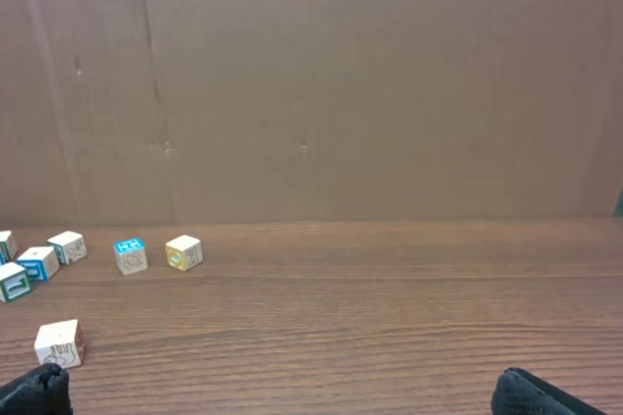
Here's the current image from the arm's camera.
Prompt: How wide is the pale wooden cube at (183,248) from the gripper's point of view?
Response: 1.6 in

